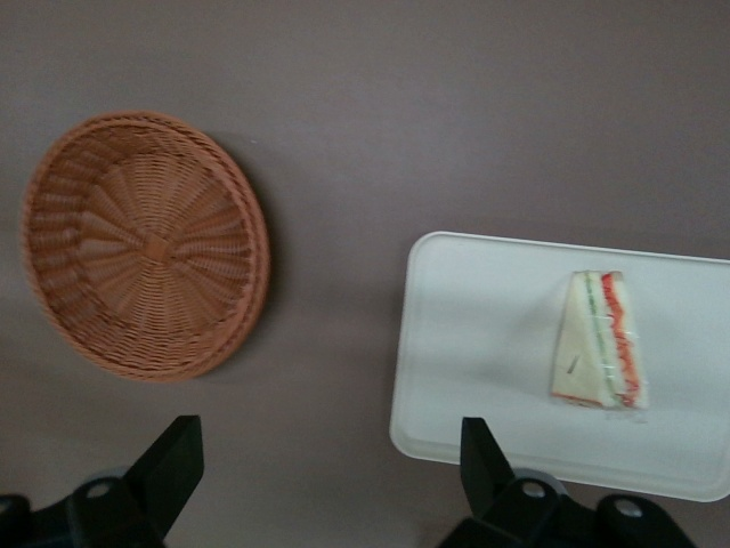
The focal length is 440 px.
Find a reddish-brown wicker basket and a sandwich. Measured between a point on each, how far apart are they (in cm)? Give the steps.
Reddish-brown wicker basket: at (143, 244), depth ≈ 51.4 cm
Sandwich: at (599, 344), depth ≈ 45.5 cm
Offset in the image plane ≈ 51.3 cm
Depth offset = 51.4 - 45.5 = 5.9 cm
Straight-line distance = sqrt(offset in the image plane^2 + depth offset^2) = sqrt(51.3^2 + 5.9^2) = 51.6 cm
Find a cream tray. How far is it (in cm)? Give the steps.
Location: (479, 344)
Opposite edges: (557, 478), (581, 246)
Size in the image = sqrt((581 - 557)^2 + (478 - 246)^2) = 233 px
True size ≈ 26.5 cm
Distance from the camera = focal length * true size / size in the image = 440 * 26.5 / 233 = 50.0 cm
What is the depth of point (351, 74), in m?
0.466
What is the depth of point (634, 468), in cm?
49.1
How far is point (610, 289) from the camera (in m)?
0.459
